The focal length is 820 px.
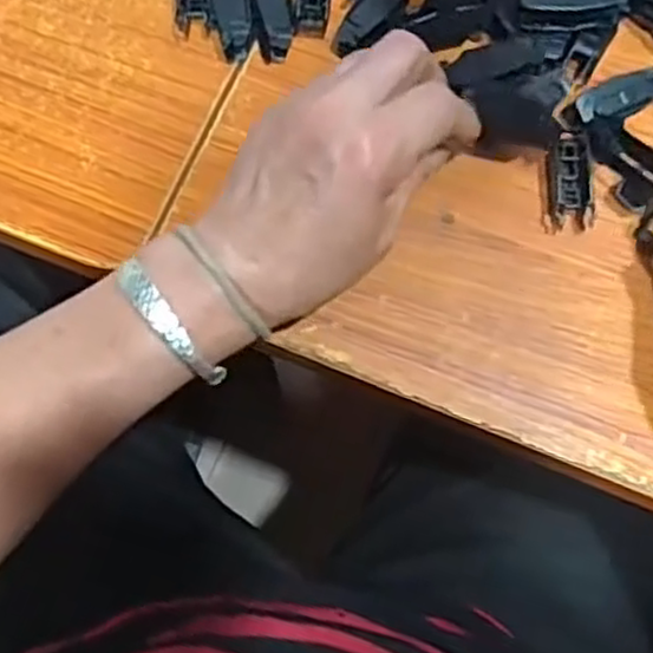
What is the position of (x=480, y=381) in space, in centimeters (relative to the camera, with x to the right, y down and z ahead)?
(6.8, 2.4, 36.4)

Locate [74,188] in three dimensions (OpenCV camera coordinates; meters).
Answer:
(-0.120, -0.066, 0.390)

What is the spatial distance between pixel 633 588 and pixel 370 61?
1.044 ft

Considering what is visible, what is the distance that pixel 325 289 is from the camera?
329 mm

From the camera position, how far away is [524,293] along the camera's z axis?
377 millimetres

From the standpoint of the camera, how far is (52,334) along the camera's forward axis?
0.320 metres

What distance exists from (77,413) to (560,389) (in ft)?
0.668

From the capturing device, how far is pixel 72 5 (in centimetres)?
41.7

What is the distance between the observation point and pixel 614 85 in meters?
0.389

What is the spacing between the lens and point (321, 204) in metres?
0.311

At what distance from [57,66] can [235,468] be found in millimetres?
598

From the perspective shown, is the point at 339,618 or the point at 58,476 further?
the point at 339,618

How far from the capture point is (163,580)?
0.445 meters

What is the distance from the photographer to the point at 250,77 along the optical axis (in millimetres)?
406

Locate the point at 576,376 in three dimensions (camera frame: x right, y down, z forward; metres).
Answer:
(0.111, 0.022, 0.366)

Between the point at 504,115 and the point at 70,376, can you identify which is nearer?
the point at 70,376

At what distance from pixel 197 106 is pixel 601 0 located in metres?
0.197

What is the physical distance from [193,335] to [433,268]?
0.123 meters

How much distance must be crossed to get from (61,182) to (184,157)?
0.195 ft

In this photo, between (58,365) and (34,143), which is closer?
(58,365)

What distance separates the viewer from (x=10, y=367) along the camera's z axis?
31.5 centimetres
